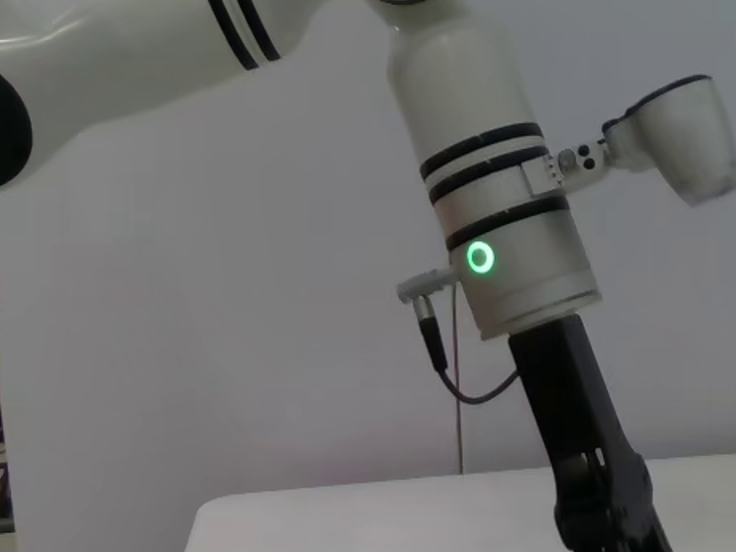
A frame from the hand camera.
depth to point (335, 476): 86.0 cm
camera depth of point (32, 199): 82.2 cm
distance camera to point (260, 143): 81.2 cm
